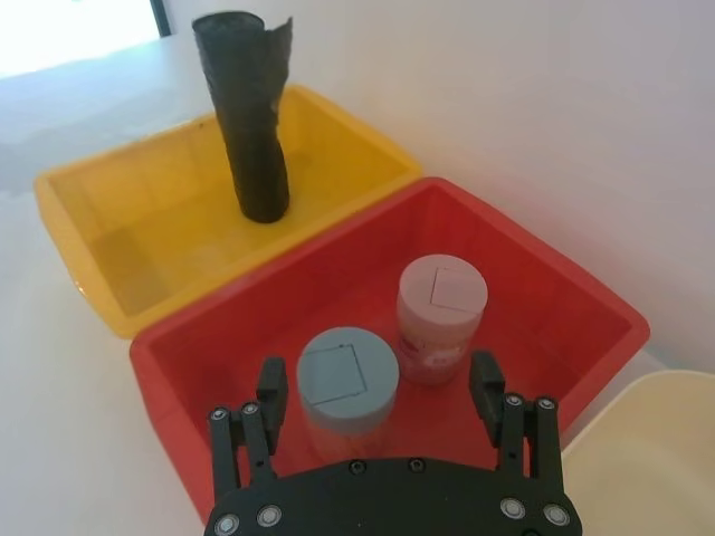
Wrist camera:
Distance of the point at column 336, row 319 from the lens?
Around 32.9 cm
Checking: how far is the point at column 156, row 217 from my camera right now?
Around 39.8 cm
How far away does the point at column 47, row 485 sit from the point where this was shot?
Around 25.3 cm
is the point at column 466, row 511 closer than 22 cm to the camera
Write 1 for yes and 0 for no.
1
What's the straight distance from the point at column 241, row 362 over to the point at column 156, row 217?
Around 17.9 cm
Give me the range from the camera to the point at column 241, row 362.
Around 30.3 cm
What's the camera depth reading for the point at column 318, row 491?
Around 10.8 cm
